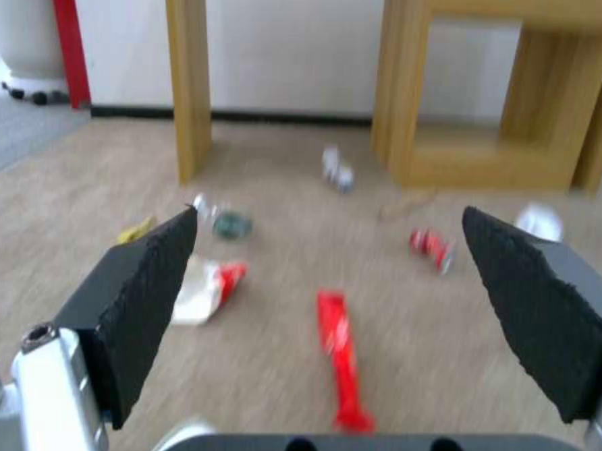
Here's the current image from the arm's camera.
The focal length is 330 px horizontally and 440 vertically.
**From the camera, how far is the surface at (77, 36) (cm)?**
approximately 146.1 centimetres

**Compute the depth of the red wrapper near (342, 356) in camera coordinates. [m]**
approximately 0.459 metres

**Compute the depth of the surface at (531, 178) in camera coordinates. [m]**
approximately 1.023 metres

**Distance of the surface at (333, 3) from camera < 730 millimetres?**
no

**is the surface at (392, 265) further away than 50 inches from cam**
no

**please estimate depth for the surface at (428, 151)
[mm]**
approximately 1006 millimetres

